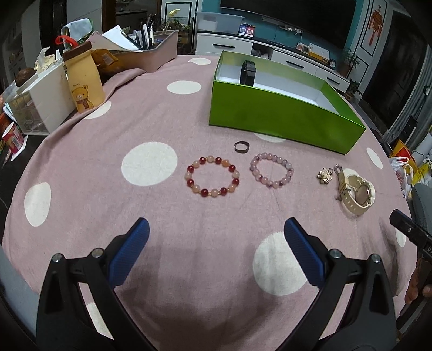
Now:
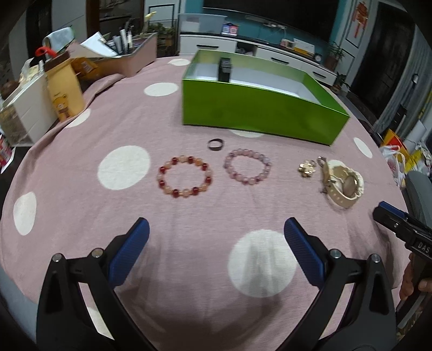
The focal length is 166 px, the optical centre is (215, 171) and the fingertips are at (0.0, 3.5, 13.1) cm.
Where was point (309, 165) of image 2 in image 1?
[327, 173]
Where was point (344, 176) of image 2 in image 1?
[358, 186]
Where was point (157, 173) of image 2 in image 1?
[185, 172]
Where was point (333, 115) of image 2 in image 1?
[350, 125]
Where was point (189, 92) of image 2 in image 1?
[216, 93]
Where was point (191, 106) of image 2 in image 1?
[217, 107]
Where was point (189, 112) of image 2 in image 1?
[215, 113]
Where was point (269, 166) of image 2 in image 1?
[291, 172]
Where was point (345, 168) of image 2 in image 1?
[359, 177]
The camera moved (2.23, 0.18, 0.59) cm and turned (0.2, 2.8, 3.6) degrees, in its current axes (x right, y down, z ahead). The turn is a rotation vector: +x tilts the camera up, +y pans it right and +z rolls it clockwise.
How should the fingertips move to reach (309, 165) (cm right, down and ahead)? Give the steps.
In image 1: (327, 173)
Lens distortion: too large to triangulate
Depth by eye ≈ 20.4 cm
Right of the camera ≈ 12.9 cm
Down from the camera ≈ -0.7 cm
From the fingertips = (right, down, depth) − fingertips = (12.9, -0.7, 20.4) − (0.0, 3.5, 13.1) = (12.9, -4.2, 7.3) cm
Between the fingers? no
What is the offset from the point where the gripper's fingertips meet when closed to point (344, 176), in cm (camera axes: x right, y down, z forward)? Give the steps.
In image 1: (358, 186)
Lens distortion: too large to triangulate
Depth by eye ≈ 19.8 cm
Right of the camera ≈ 19.8 cm
Down from the camera ≈ 0.9 cm
From the fingertips = (right, down, depth) − fingertips = (19.8, 0.9, 19.8) − (0.0, 3.5, 13.1) = (19.8, -2.6, 6.7) cm
Between the fingers? no
